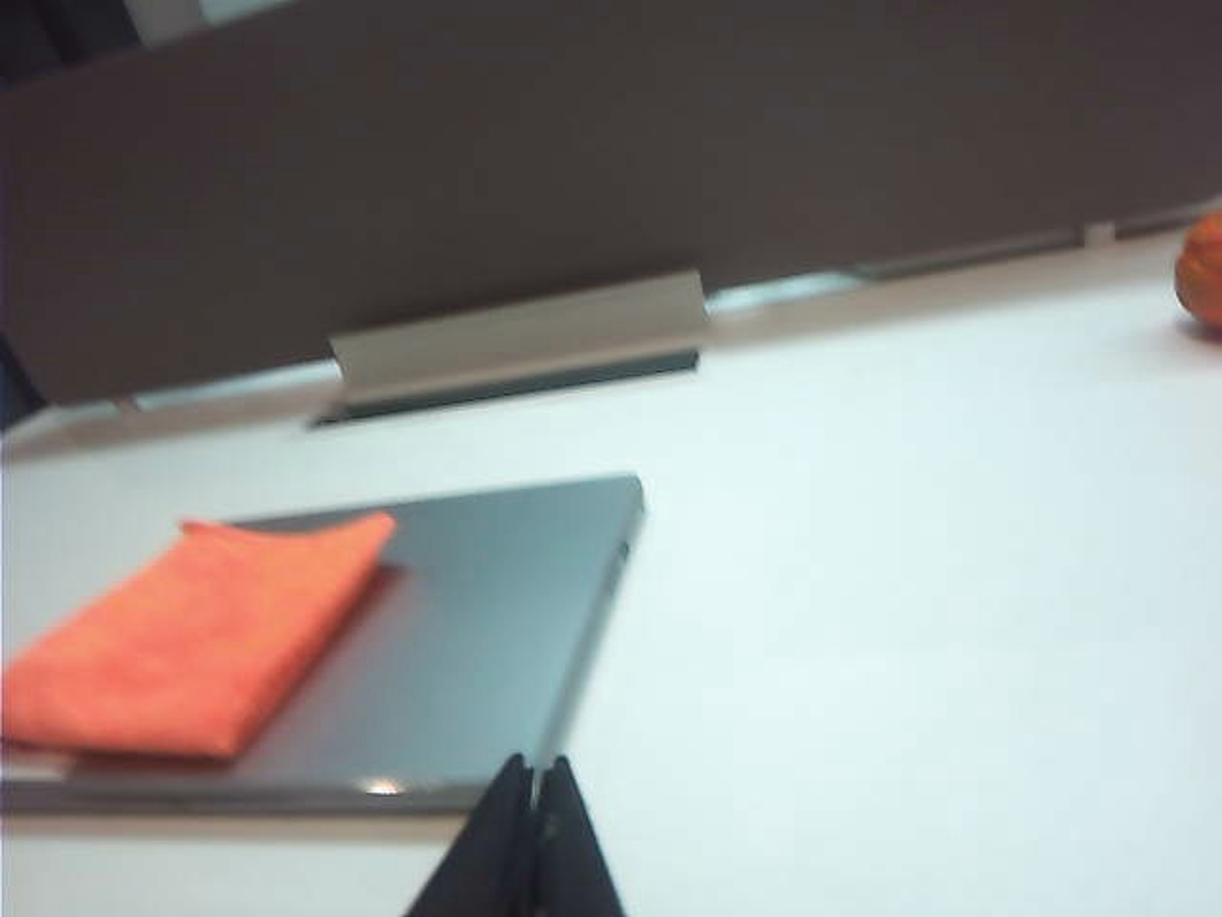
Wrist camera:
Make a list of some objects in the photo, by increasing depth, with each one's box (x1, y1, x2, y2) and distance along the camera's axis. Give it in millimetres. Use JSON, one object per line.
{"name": "gray laptop", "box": [2, 476, 643, 814], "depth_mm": 398}
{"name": "orange cloth", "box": [2, 512, 395, 758], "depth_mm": 419}

